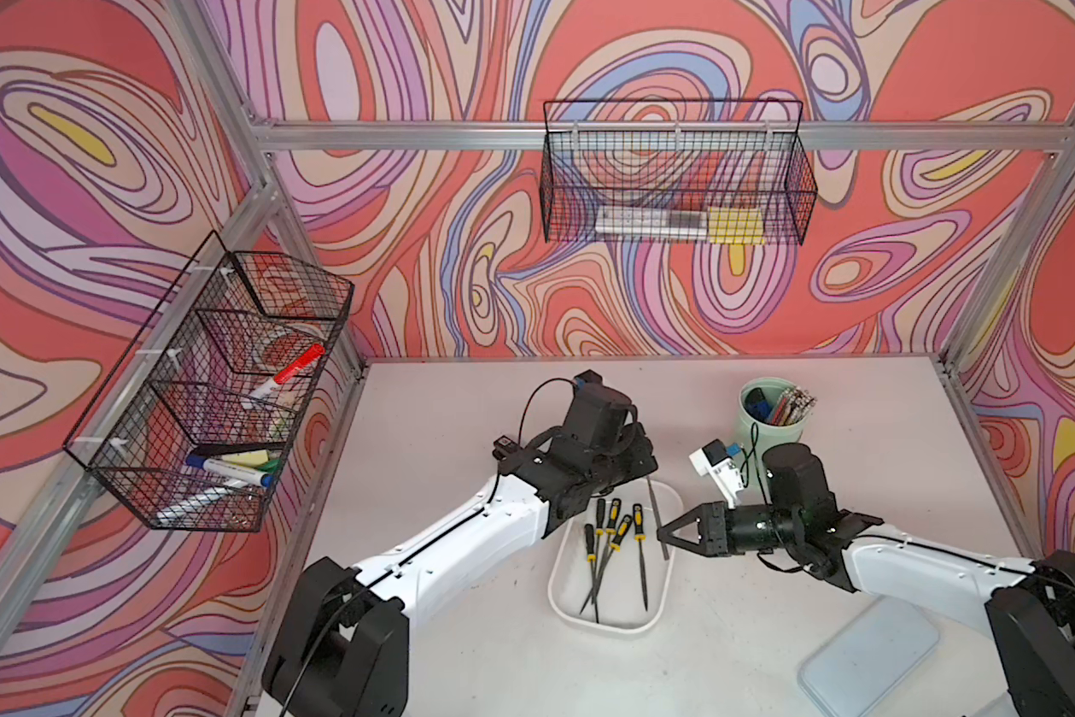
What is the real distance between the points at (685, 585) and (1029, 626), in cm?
53.4
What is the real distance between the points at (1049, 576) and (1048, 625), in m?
0.057
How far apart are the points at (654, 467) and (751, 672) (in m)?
0.333
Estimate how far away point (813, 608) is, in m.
0.912
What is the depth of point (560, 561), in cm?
88.9
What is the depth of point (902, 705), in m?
0.830
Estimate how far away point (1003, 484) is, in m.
1.103
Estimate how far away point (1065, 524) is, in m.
0.961
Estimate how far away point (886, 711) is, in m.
0.821
